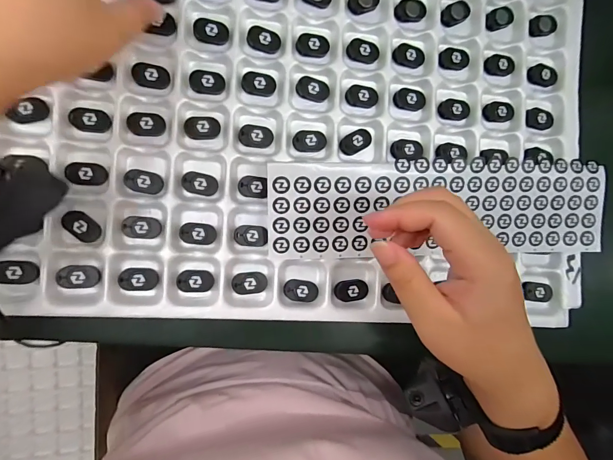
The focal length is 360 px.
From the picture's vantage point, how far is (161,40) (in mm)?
294

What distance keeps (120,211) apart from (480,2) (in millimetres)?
369

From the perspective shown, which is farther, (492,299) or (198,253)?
(198,253)

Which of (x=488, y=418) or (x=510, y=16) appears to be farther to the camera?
(x=510, y=16)

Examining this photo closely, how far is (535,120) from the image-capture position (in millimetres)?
341

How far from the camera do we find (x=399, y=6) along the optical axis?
323mm

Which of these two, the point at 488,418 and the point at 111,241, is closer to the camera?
the point at 488,418

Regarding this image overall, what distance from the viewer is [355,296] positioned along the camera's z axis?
309 millimetres

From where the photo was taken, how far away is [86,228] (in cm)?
28.4

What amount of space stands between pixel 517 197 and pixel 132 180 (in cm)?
32.7

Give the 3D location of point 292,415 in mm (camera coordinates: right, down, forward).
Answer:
(-12, 153, 296)

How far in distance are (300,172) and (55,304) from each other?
0.696ft

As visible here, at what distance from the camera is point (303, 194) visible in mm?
289

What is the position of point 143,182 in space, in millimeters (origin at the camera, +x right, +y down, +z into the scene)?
(-132, -38, 290)

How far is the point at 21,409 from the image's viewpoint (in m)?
0.69

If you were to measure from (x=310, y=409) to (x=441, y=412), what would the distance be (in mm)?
109

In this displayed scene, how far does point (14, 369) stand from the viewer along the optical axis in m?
0.68

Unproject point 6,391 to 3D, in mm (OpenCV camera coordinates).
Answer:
(-567, 305, 679)

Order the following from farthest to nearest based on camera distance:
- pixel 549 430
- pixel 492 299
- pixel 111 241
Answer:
1. pixel 111 241
2. pixel 549 430
3. pixel 492 299

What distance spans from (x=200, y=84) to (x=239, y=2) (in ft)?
0.25

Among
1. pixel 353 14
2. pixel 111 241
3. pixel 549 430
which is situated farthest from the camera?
pixel 353 14

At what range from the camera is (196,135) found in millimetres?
297

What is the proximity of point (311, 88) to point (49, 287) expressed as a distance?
264 mm
